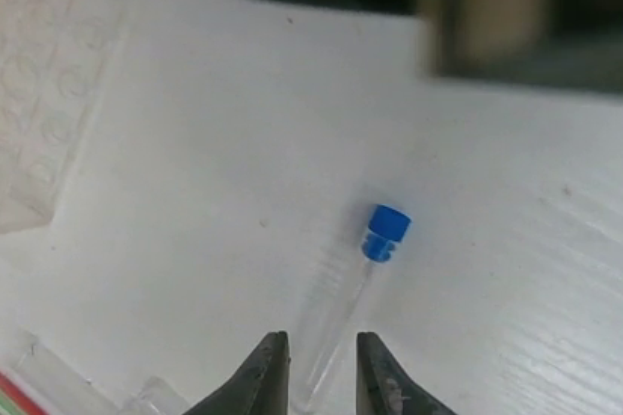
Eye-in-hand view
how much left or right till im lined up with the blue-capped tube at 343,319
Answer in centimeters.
Maybe 0.8 cm right.
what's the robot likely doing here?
Probably picking up a tube
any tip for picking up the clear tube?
Grip it gently around the body so it doesn't crack or roll away.
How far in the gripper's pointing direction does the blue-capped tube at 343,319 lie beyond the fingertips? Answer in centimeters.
3.7 cm.
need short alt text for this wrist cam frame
Gripper above a capped clear tube
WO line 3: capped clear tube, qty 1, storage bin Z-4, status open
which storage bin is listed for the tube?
Z-4
